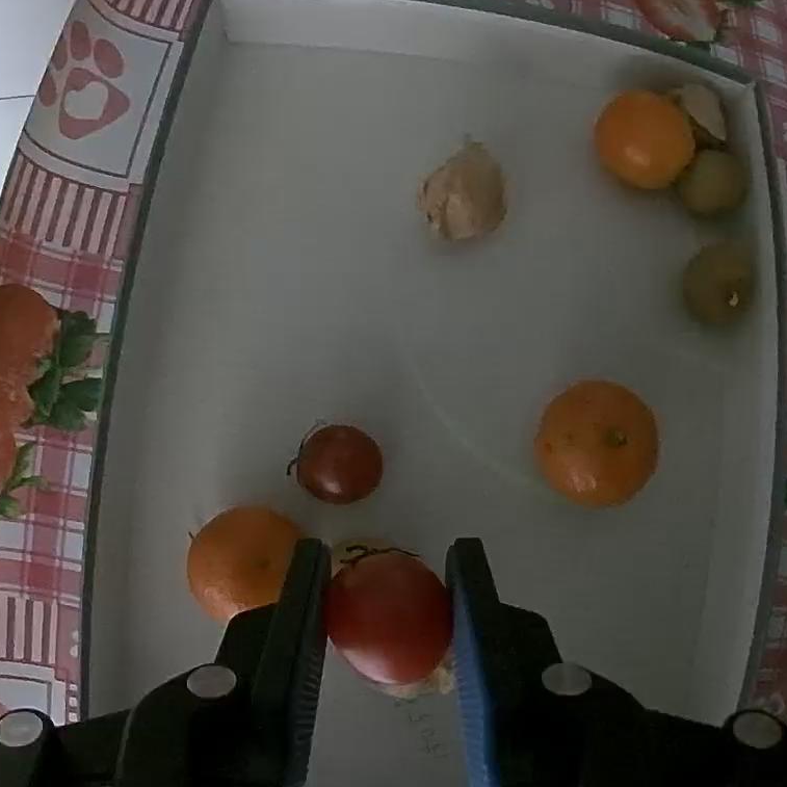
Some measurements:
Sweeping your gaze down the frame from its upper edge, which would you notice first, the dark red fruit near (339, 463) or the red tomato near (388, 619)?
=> The dark red fruit
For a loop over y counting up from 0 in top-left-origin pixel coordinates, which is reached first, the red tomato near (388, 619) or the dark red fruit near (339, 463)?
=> The dark red fruit
